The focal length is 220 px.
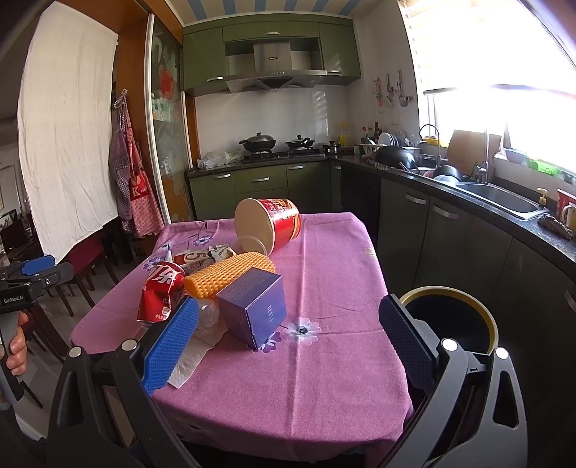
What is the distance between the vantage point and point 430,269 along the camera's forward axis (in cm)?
63.6

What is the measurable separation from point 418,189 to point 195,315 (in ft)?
2.541

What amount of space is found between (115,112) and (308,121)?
6.075 feet

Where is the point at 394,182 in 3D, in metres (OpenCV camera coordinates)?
(0.443, -0.226, 0.818)

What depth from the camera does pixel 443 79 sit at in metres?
0.867

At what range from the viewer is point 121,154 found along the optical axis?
1110 millimetres

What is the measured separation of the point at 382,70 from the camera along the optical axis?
54.81 inches

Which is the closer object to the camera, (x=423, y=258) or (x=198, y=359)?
(x=198, y=359)

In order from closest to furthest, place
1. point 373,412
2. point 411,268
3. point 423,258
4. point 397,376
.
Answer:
1. point 373,412
2. point 397,376
3. point 423,258
4. point 411,268

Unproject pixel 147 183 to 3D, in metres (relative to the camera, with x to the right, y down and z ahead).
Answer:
(-0.971, -0.386, 1.314)

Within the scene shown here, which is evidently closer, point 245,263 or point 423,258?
point 245,263

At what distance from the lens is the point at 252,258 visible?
0.381 m

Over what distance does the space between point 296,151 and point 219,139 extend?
0.857m

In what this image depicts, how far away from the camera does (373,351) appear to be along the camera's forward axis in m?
0.258

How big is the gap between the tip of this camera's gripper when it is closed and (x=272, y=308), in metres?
0.184

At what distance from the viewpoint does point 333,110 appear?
2.087m

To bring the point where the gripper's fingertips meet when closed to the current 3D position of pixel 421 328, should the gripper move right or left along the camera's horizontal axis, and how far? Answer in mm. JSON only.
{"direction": "right", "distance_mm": 55}

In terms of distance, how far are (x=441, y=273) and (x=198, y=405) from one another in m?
0.709

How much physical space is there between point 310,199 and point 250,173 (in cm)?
55.9

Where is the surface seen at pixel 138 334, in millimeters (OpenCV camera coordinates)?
(-266, 173, 309)

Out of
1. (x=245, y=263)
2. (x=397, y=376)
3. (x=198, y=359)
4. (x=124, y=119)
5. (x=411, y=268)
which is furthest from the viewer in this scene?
(x=124, y=119)

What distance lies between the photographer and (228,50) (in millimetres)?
1614

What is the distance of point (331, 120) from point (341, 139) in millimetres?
266

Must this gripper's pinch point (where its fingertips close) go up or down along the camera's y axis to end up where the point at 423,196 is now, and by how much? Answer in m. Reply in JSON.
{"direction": "up", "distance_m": 0.174}

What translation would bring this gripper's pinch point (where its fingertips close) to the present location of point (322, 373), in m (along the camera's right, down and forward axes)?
(0.045, 0.133, 0.110)

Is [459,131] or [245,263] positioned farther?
[459,131]

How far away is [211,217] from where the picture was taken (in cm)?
194.2
